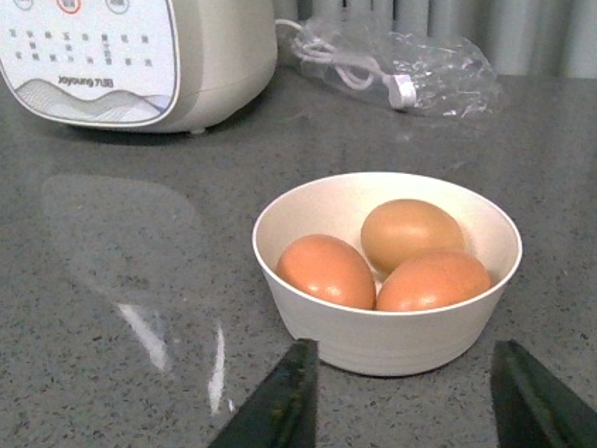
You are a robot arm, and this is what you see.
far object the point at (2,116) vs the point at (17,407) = The point at (2,116)
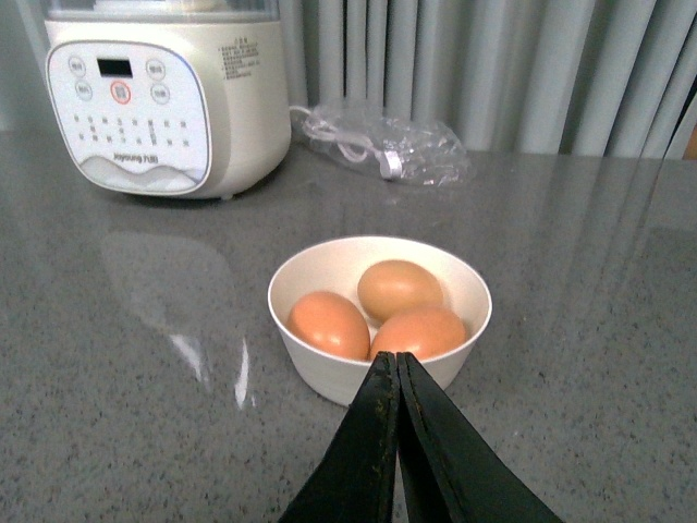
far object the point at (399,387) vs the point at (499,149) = The point at (499,149)
